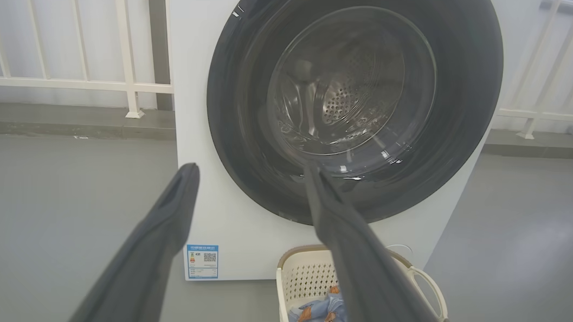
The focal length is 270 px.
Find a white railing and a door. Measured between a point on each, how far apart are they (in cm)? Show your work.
White railing: pixel (37, 83), depth ≈ 126.3 cm
Door: pixel (465, 67), depth ≈ 42.7 cm
Gap across the image ≈ 142.8 cm
Depth gap = 126.3 − 42.7 = 83.6 cm
Distance = √(gap across the image² + depth gap²) = √(142.8² + 83.6²) = 165.5 cm
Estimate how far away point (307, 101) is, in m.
0.493
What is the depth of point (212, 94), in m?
0.411
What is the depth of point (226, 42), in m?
0.381
